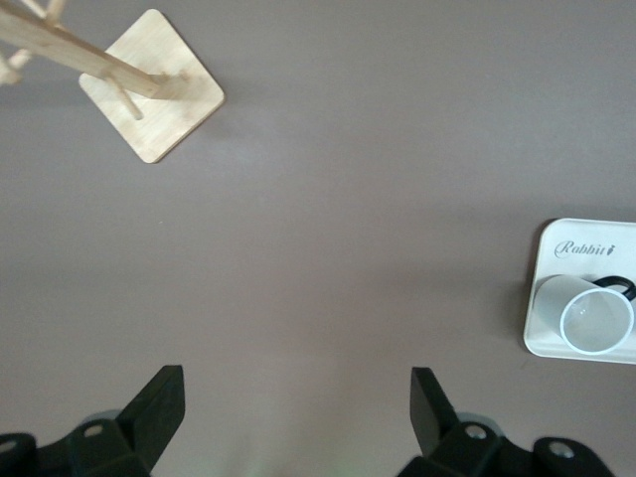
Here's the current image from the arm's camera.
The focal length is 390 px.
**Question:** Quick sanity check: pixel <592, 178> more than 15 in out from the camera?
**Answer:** Yep.

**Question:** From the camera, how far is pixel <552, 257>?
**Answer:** 23.0 in.

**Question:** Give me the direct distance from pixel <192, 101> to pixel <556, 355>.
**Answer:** 26.9 in.

